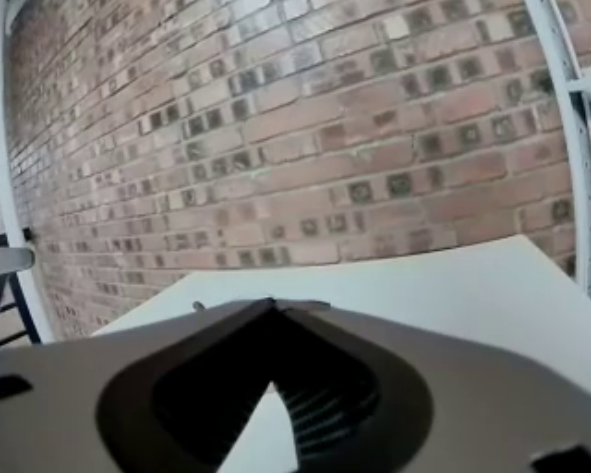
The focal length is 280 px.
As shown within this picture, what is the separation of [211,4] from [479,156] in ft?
2.330

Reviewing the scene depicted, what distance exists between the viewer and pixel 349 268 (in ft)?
1.939

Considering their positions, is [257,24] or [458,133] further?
[257,24]

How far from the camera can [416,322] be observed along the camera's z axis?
375 millimetres

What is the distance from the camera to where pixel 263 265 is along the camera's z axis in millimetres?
701

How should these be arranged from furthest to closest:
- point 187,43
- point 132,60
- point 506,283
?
point 132,60, point 187,43, point 506,283

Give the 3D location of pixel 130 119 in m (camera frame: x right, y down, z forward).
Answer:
(-0.519, -0.343, 0.724)

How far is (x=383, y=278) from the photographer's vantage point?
20.41 inches

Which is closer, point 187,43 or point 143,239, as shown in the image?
point 187,43

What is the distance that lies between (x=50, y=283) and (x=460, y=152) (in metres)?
1.991

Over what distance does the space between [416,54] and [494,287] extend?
42.0 centimetres

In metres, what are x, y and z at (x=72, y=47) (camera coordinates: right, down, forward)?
(-0.914, -0.712, 0.746)

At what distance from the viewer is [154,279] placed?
88.7 centimetres

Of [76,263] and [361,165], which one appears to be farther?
[76,263]

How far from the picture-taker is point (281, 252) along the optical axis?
671 mm

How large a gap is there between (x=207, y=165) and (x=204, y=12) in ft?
1.340

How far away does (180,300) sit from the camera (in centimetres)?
61.2

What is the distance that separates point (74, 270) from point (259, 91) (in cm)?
124.2

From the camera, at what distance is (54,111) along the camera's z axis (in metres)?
0.894

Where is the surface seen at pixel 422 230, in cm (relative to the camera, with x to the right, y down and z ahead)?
(25.1, -0.5, 54.2)

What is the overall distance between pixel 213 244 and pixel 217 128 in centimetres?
31.0

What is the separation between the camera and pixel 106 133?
2.576 feet

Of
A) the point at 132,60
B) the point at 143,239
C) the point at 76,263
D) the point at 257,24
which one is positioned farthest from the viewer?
the point at 76,263
